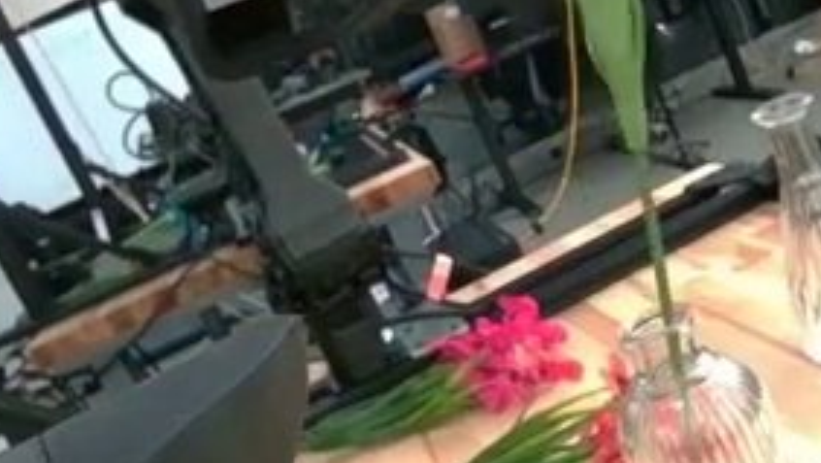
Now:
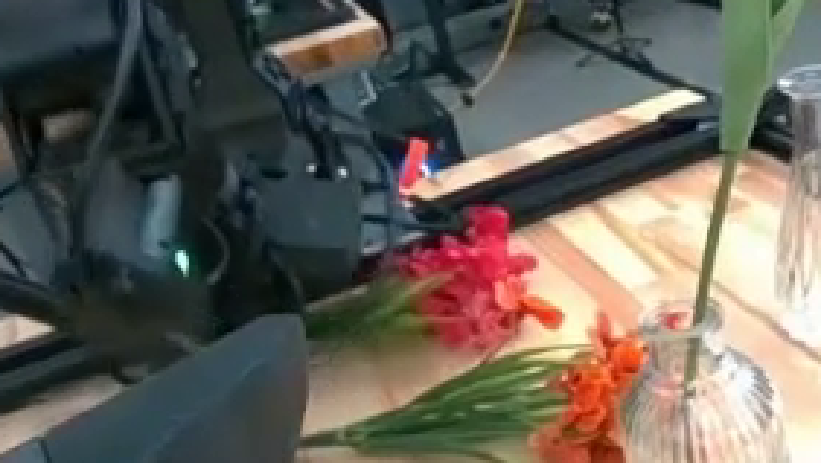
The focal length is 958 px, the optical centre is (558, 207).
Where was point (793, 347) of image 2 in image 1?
[817, 370]
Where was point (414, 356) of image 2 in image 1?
[460, 434]
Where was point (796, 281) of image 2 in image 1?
[807, 305]
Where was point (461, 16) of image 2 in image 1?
[522, 150]
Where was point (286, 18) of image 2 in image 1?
[344, 171]
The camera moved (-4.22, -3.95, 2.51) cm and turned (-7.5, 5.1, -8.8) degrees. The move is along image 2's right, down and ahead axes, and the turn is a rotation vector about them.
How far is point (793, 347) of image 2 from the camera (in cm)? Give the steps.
Match in image 1: (817, 370)
Lens distortion: small
With the camera's turn undone = (817, 370) rotated by (7.5, -5.1, 8.8) degrees = (707, 271)
Disparity in x = 707 - 793 = -86 px
Pixels from centre = 707 - 558 = 149 px
Depth = (focal length · move right - pixels from centre · move ahead) / disparity = (958 · (-4.22) - 149 · 2.51) / (-86) = (-4042.76 - 373.99) / (-86) = -4416.75 / (-86) = 51.4 cm
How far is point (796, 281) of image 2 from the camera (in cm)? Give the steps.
Match in image 1: (807, 305)
Lens distortion: small
With the camera's turn undone = (807, 305) rotated by (7.5, -5.1, 8.8) degrees = (709, 209)
Disparity in x = 709 - 796 = -87 px
Pixels from centre = 709 - 558 = 151 px
Depth = (focal length · move right - pixels from centre · move ahead) / disparity = (958 · (-4.22) - 151 · 2.51) / (-87) = (-4042.76 - 379.01) / (-87) = -4421.77 / (-87) = 50.8 cm
